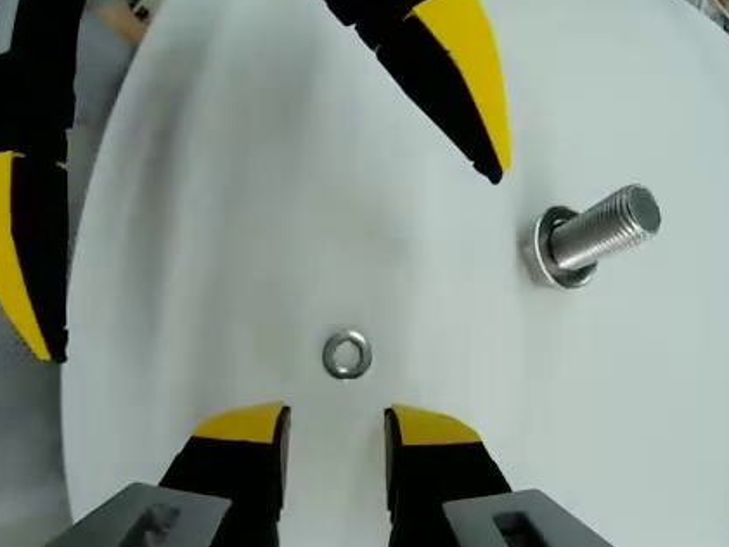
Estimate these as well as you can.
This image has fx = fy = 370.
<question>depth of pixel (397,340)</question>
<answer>around 14.7 cm</answer>
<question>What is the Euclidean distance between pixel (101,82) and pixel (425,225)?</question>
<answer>around 20.4 cm</answer>
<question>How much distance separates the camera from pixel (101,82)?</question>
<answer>around 15.6 cm</answer>
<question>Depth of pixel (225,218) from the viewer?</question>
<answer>around 15.2 cm</answer>
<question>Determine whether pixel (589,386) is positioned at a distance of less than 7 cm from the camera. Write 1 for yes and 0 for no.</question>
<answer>0</answer>
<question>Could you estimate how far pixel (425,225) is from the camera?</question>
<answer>around 15.7 cm</answer>
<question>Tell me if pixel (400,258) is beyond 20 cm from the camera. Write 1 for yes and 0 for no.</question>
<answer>0</answer>
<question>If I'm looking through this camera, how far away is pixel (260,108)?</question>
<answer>around 16.3 cm</answer>
